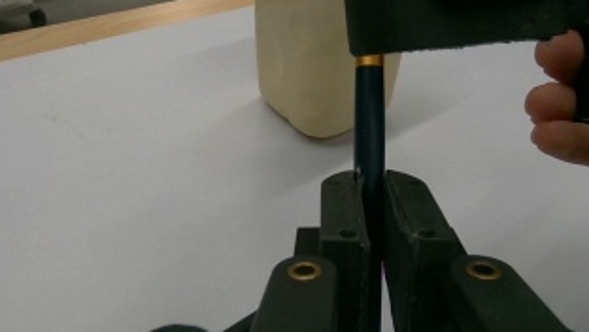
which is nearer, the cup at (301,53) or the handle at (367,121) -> the handle
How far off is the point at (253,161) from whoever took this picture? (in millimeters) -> 276mm
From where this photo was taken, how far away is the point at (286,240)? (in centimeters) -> 23.0cm
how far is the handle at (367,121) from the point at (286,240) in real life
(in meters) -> 0.151m
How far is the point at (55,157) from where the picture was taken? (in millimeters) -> 275mm
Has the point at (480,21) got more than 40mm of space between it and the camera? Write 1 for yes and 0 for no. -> 1
